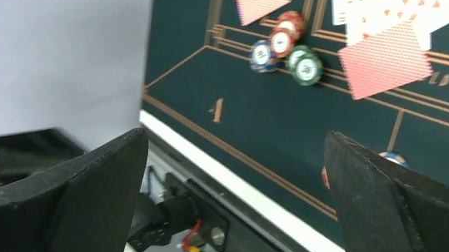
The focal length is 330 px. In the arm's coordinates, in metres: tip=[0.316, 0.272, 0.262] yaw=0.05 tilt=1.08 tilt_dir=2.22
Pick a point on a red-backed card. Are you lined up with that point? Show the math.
Red-backed card: pixel (386, 61)
Going straight down, the gripper lands at: (426, 104)
Error right in the image: about -0.042 m
Error up in the image: about 0.044 m
Image right, in the arm's axes = (cos(yaw), sin(yaw)) = (cos(0.05), sin(0.05)) = (0.999, 0.050)
Image up, in the arm's axes = (-sin(yaw), cos(yaw)) = (-0.050, 0.999)
Move = error right * image right + error up * image up = -0.042 * (0.999, 0.050) + 0.044 * (-0.050, 0.999) = (-0.044, 0.042) m
Target = tip + move = (0.316, 0.272) + (-0.044, 0.042) = (0.272, 0.314) m
Length of the move = sqrt((-0.044)^2 + 0.042^2) = 0.061 m
Lined up (within 0.02 m)? 0.061 >= 0.02, so no
